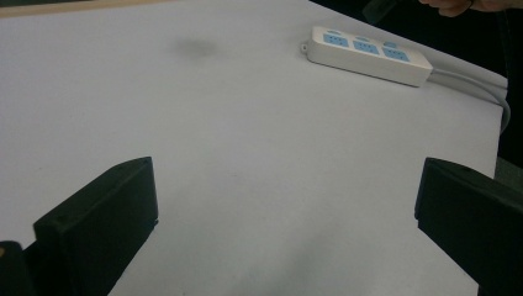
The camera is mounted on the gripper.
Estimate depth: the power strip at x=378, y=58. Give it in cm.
35.1cm
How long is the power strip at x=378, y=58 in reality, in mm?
168mm
